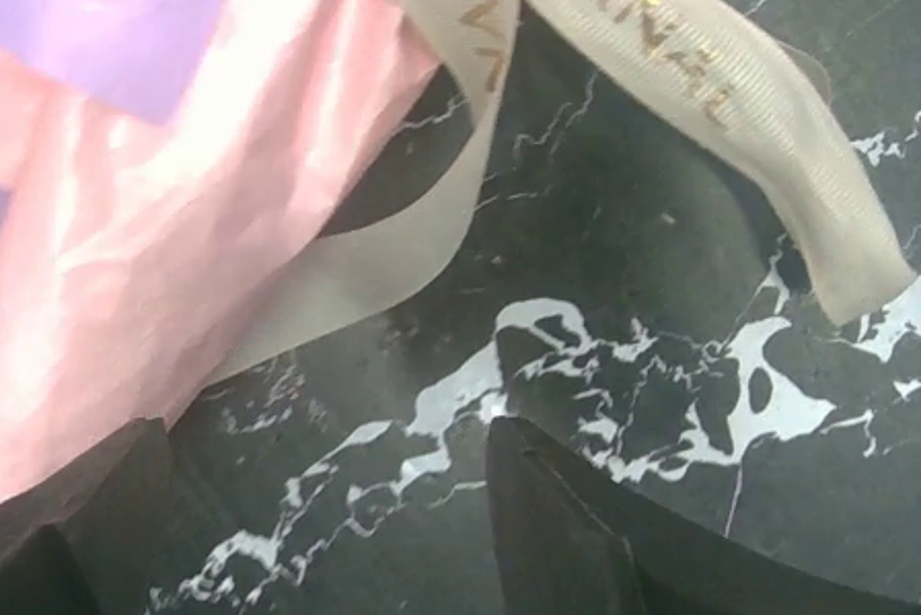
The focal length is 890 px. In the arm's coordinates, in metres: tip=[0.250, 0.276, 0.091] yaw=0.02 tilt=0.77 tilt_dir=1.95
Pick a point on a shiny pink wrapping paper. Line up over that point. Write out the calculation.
Shiny pink wrapping paper: at (54, 338)
Going straight down, the gripper lands at: (423, 353)
Error right in the picture ≈ -0.060 m
Error up in the picture ≈ 0.011 m
Picture right, in the arm's axes = (cos(yaw), sin(yaw)) = (cos(0.02), sin(0.02)) = (1.000, 0.020)
Picture up, in the arm's axes = (-sin(yaw), cos(yaw)) = (-0.020, 1.000)
Move = error right * picture right + error up * picture up = -0.060 * (1.000, 0.020) + 0.011 * (-0.020, 1.000) = (-0.060, 0.010) m
Target = tip + move = (0.250, 0.276) + (-0.060, 0.010) = (0.190, 0.286) m
Length of the move = sqrt((-0.060)^2 + 0.010^2) = 0.061 m
Lined up to begin with (within 0.02 m)? 0.061 >= 0.02, so no
